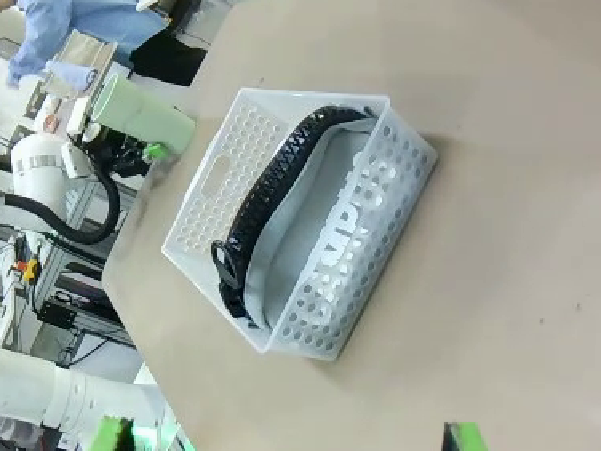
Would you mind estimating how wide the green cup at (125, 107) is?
7.5 cm
